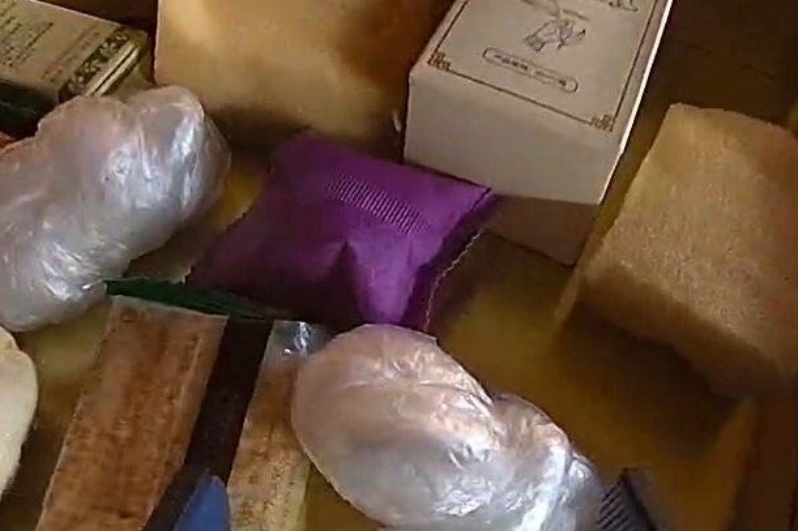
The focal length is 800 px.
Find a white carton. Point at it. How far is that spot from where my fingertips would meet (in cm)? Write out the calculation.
Where the fingertips would meet: pixel (420, 489), depth ~ 12.9 cm
White carton: pixel (529, 84), depth ~ 17.9 cm
Forward = object depth - fingertip depth = 17.9 - 12.9 = 5.0 cm
Right of the fingertips ~ 2.5 cm
Down from the fingertips ~ -7.9 cm
Total distance = sqrt(forward**2 + right**2 + down**2) = sqrt(5.0**2 + 2.5**2 + (-7.9)**2) = 9.7 cm
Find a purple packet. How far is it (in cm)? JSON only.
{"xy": [348, 236], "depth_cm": 17.3}
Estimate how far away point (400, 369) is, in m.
0.147
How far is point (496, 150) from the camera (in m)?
0.187
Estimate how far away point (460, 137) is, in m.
0.188
